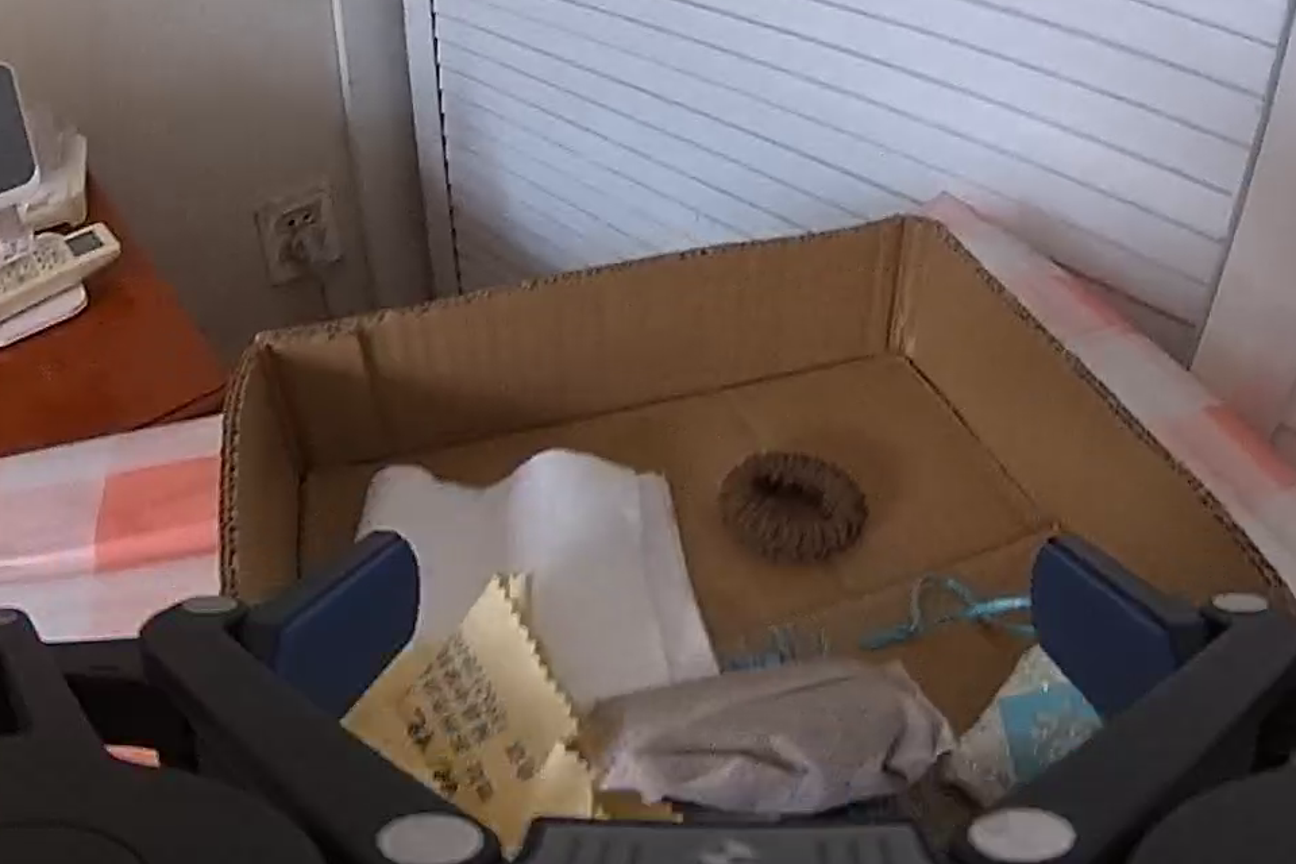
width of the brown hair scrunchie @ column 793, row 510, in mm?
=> 48 mm
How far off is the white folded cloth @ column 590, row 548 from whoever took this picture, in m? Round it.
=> 0.29 m
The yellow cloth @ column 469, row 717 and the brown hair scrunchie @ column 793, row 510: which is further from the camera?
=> the brown hair scrunchie
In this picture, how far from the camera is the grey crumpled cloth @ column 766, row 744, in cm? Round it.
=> 21 cm
